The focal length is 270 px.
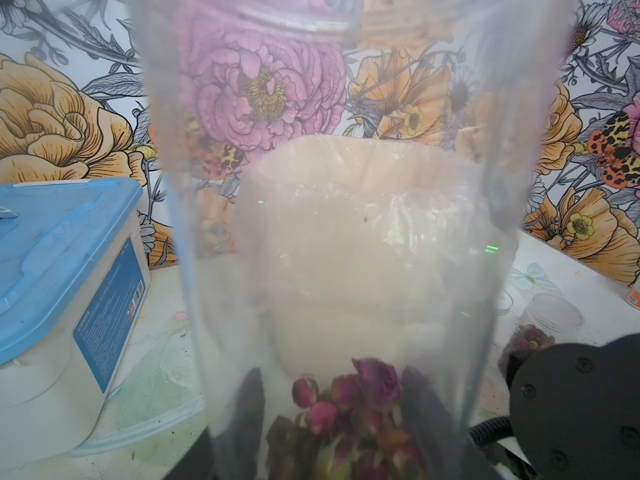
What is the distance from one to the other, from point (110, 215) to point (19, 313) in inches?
6.31

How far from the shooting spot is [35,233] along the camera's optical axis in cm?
32.9

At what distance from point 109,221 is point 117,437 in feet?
0.767

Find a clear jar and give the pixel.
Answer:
(334, 249)

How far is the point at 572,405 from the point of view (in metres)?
0.116

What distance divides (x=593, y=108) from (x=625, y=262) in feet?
1.131

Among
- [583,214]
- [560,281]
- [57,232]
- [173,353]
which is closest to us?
[57,232]

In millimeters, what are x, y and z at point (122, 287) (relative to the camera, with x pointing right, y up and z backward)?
(-279, -63, -403)

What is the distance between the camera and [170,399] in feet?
1.155

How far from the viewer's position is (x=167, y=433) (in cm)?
32.1

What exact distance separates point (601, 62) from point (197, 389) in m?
0.990

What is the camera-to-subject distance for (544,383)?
12.7 centimetres

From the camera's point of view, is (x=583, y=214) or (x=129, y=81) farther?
(x=583, y=214)

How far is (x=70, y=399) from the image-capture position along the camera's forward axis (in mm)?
282

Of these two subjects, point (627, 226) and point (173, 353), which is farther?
point (627, 226)

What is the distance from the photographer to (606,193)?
23.30 inches

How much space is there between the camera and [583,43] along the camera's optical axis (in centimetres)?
58.2

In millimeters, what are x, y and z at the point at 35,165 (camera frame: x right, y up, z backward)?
(-439, 108, -441)
